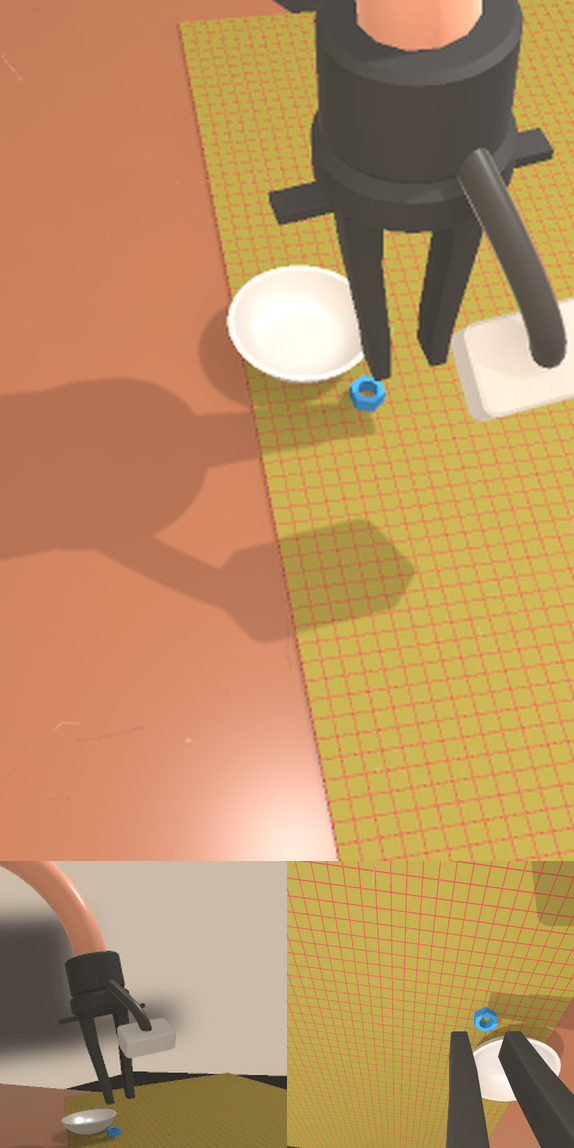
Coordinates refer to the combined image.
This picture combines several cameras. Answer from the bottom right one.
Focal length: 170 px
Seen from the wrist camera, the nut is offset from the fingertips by 1.6 cm to the right.
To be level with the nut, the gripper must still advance 4.1 cm.
